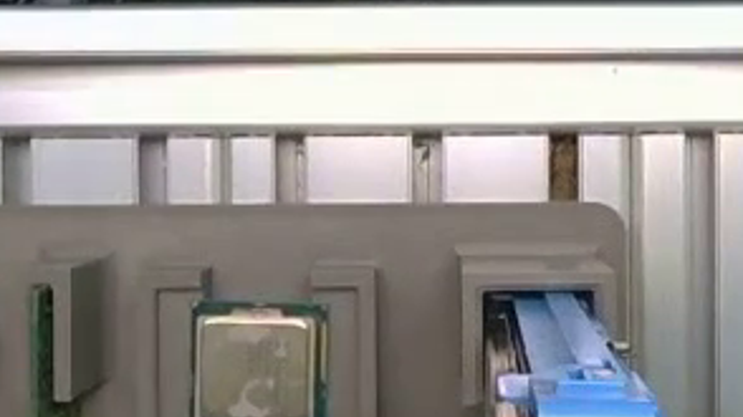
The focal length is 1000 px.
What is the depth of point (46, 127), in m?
0.288
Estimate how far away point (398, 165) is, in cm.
29.0
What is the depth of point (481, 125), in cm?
29.2
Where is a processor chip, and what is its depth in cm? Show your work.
Position in the image: (256, 352)
Opposite edges: (193, 371), (324, 371)
Size in pixels = 324 - 193 = 131 px
True size ~ 3.6 cm
Depth = focal length * true size / size in pixels = 1000 * 3.6 / 131 = 27.5 cm
